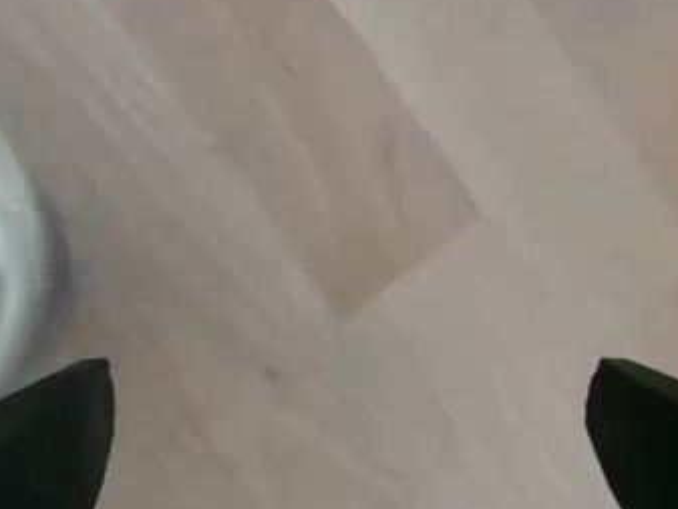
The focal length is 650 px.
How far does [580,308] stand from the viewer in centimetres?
17.7

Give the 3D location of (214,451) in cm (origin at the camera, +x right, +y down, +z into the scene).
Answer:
(-3.1, 4.8, 15.5)

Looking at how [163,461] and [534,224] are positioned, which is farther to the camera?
[534,224]

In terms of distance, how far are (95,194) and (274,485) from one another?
0.273 ft

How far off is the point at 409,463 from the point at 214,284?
6.7cm

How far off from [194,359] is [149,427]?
1.9 cm

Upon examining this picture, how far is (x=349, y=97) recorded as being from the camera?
167 mm

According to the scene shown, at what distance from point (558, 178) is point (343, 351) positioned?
0.241 ft

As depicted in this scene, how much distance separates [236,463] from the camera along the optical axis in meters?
0.156

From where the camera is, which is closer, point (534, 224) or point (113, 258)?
point (113, 258)

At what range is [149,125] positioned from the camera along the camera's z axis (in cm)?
15.6

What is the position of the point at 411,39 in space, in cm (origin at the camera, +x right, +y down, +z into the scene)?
(1.8, -5.5, 17.1)

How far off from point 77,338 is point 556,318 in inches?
4.79

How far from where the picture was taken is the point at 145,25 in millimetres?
157

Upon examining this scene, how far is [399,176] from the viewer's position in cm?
16.9

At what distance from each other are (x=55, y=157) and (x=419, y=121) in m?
0.091

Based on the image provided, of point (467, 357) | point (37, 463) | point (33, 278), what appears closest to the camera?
point (37, 463)

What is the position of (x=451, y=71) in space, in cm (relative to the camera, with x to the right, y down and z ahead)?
(2.9, -4.7, 17.3)

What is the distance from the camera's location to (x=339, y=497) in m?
0.161

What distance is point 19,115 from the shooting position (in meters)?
0.150

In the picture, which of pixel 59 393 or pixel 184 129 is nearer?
pixel 59 393

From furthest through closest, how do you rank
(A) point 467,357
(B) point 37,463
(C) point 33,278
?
(A) point 467,357
(C) point 33,278
(B) point 37,463

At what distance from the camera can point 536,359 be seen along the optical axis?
0.570ft
